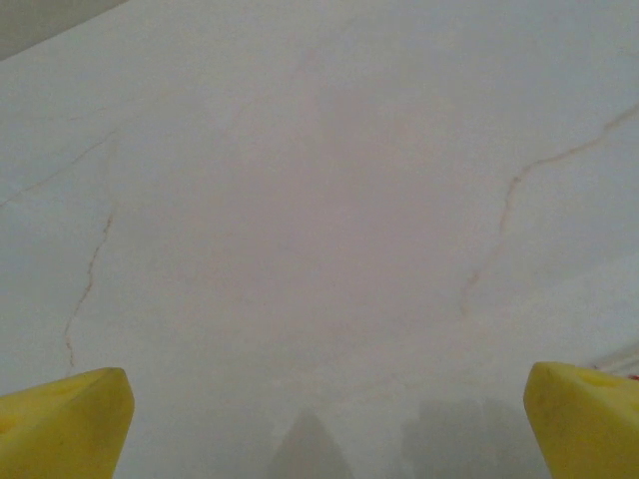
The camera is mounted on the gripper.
the point at (324, 466) vs the point at (140, 205), which is further away
Use a full sentence.

Of the two, the point at (324, 466) and the point at (140, 205), the farther is the point at (140, 205).

Determine whether the point at (358, 141) is located at a distance greater than 10 cm from the camera. Answer yes or no.

Yes.

Depth reading at the point at (593, 115) (cm)? Use a full sentence.

From the viewpoint of this photo, the point at (593, 115) is 16.9 cm away.

does the camera sit more than 51 cm from the point at (129, 52)
Answer yes or no.

No.

Distance of the point at (324, 466) relative to the point at (358, 141) (cm)? Use a full sentence.

In the real scene, the point at (358, 141) and the point at (324, 466) are separated by 14.3 cm, point to point.

